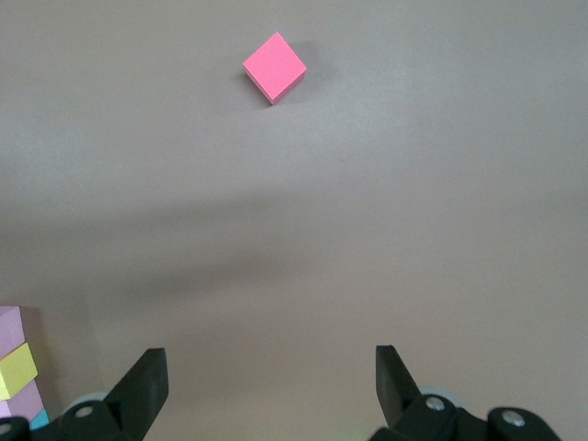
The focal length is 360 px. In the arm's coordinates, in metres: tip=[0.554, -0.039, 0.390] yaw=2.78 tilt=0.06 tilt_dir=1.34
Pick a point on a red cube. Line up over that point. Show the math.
Red cube: at (275, 68)
Where the gripper would land: (284, 215)
Gap right in the image ≈ -0.008 m
Gap up in the image ≈ 0.200 m
Image right, in the arm's axes = (cos(yaw), sin(yaw)) = (cos(2.78), sin(2.78)) = (-0.935, 0.354)
Image up, in the arm's axes = (-sin(yaw), cos(yaw)) = (-0.354, -0.935)
Move = gap right × image right + gap up × image up = -0.008 × (-0.935, 0.354) + 0.200 × (-0.354, -0.935) = (-0.063, -0.190) m
Target = tip + move = (0.554, -0.039) + (-0.063, -0.190) = (0.491, -0.229) m
Length of the move = √((-0.063)² + (-0.190)²) = 0.200 m
Lined up to begin with (within 0.02 m)? 0.200 ≥ 0.02, so no
